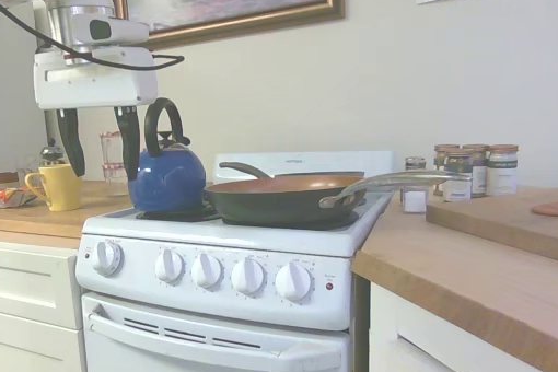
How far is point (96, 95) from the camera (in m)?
0.57
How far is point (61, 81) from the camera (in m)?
0.60
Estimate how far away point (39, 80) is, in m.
0.61
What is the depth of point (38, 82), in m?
0.62
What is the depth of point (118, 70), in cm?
54.7
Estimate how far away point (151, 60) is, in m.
0.55
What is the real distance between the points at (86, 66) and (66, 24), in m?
0.06
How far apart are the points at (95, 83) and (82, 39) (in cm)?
5.7
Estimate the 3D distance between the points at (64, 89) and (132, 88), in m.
0.12
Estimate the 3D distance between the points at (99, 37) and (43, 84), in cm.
14.0
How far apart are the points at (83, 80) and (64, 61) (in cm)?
4.1
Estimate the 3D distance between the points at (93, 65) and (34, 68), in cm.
11.1
